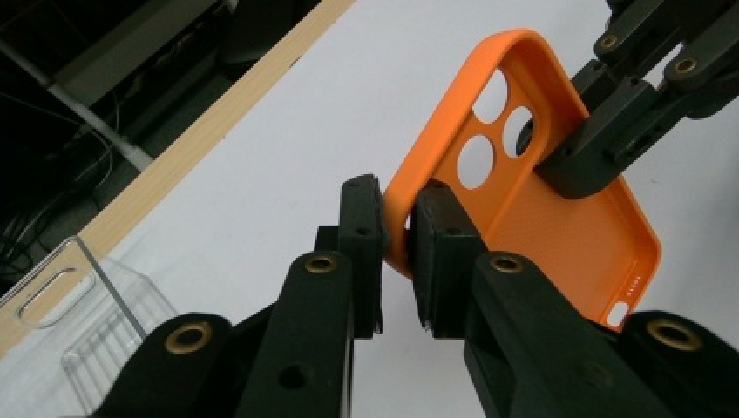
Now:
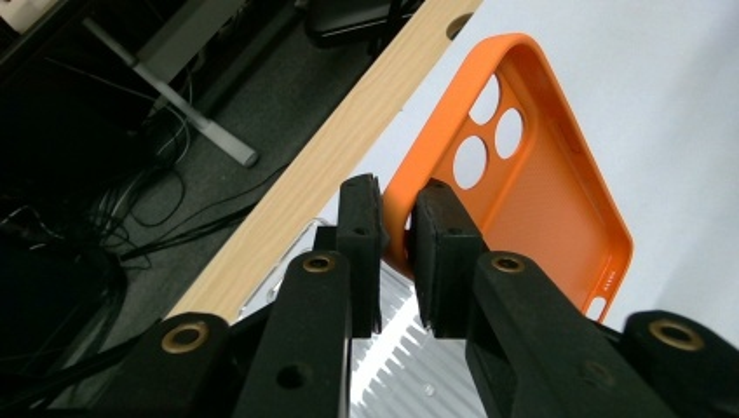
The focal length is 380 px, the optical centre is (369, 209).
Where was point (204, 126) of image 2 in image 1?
[129, 151]
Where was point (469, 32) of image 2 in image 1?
[298, 68]
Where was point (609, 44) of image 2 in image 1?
[401, 84]
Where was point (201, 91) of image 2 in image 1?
[133, 117]
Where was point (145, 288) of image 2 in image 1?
hidden
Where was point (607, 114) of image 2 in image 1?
[384, 146]
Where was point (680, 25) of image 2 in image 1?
[455, 71]
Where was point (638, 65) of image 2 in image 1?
[418, 103]
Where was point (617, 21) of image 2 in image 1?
[412, 65]
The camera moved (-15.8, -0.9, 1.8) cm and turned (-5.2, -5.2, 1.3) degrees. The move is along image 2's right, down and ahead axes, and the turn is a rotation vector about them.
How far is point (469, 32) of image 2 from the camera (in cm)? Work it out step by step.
Same point in image 1: (298, 68)
Lens distortion: small
Without the rotation = (298, 68) rotated by (5.2, 5.2, -1.3) degrees = (328, 31)
Shift in x = 328 - 469 = -141 px
Pixels from centre = 328 - 369 = -41 px
Depth = (focal length * move right - pixels from centre * move ahead) / shift = (380 * (-15.8) - (-41) * 1.8) / (-141) = (-6004 - (-73.8)) / (-141) = -5930.2 / (-141) = 42.1 cm
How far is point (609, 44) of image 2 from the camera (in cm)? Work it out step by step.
Same point in image 1: (401, 84)
Lens distortion: small
Without the rotation = (401, 84) rotated by (5.2, 5.2, -1.3) degrees = (434, 42)
Shift in x = 434 - 609 = -175 px
Pixels from centre = 434 - 369 = 65 px
Depth = (focal length * move right - pixels from centre * move ahead) / shift = (380 * (-15.8) - 65 * 1.8) / (-175) = (-6004 - 117) / (-175) = -6121 / (-175) = 35.0 cm
